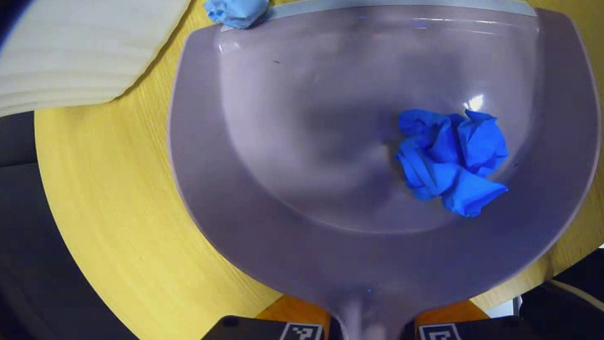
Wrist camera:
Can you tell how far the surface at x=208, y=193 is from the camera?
13.8 cm
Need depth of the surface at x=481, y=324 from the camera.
6.2 cm
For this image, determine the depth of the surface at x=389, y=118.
13.5 cm
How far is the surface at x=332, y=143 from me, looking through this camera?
14.7 cm
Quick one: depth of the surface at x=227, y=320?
8.5 cm
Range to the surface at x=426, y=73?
12.5 cm
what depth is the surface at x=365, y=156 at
14.2 cm
